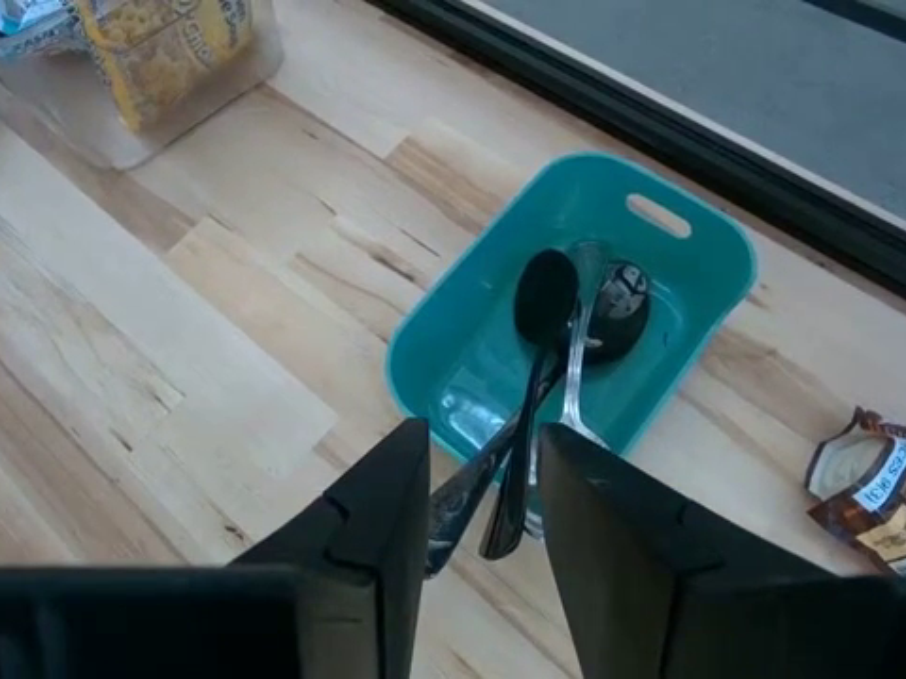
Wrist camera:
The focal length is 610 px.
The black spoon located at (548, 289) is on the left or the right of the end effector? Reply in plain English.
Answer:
Compared with the jaws, the black spoon located at (548, 289) is off to the right.
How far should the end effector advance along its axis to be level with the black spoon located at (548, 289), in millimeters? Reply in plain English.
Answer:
The remaining forward travel before the fingers are even with the black spoon located at (548, 289) is 192 mm.
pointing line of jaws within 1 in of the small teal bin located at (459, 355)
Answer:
Nope
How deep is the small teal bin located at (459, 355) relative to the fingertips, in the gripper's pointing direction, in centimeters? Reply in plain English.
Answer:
Only counting the approach direction, the small teal bin located at (459, 355) is forward of the fingertip plane by 18.4 cm.
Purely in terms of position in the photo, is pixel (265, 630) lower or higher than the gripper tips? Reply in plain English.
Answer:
Pixel (265, 630) is lower in the photo.
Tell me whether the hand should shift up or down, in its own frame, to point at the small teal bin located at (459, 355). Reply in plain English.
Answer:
In the gripper's frame, pointing straight at the small teal bin located at (459, 355) requires the gripper to move down.
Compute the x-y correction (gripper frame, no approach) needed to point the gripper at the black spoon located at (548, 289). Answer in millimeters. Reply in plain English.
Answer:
The in-plane displacement from the gripper axis to the black spoon located at (548, 289) amounts to 47 mm to the right and 24 mm down.
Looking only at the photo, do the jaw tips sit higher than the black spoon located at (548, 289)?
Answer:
Nope.
